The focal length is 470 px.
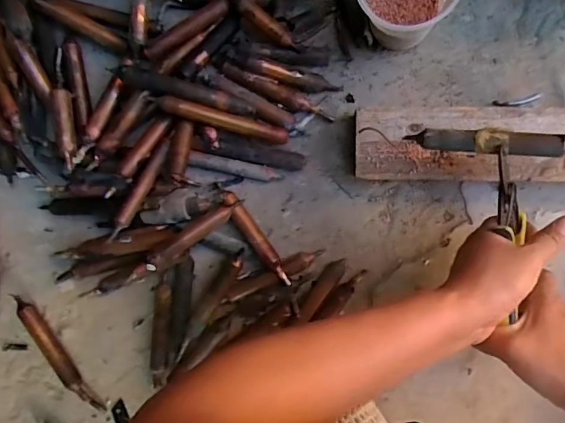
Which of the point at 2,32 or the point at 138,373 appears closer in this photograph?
the point at 2,32

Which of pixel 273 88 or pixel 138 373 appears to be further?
pixel 138 373

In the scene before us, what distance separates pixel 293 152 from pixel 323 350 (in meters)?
0.256

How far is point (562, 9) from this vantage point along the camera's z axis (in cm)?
47.6

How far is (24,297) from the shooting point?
540mm

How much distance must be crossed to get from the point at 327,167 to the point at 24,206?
0.331 meters

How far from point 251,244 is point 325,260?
0.083 m

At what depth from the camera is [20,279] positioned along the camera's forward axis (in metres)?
0.545

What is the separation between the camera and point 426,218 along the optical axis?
1.647ft

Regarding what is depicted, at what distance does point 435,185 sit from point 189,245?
270 mm

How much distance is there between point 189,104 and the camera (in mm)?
480

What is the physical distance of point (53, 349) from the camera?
0.535m

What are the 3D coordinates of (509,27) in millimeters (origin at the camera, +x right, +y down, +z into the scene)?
(240, -195, 482)

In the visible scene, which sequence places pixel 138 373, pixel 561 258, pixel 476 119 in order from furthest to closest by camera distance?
pixel 138 373
pixel 561 258
pixel 476 119

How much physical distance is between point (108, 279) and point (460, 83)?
436mm

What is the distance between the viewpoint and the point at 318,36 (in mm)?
504

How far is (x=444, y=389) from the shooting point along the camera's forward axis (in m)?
0.505

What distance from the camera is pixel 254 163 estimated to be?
504mm

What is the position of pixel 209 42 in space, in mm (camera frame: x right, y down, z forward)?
(-77, -181, 507)

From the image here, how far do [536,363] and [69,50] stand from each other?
1.741 ft

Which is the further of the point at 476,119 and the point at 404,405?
the point at 404,405

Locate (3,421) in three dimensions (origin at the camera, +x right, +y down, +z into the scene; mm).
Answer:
(-320, 243, 564)

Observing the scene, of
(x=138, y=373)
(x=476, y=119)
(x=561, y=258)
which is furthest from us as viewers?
(x=138, y=373)
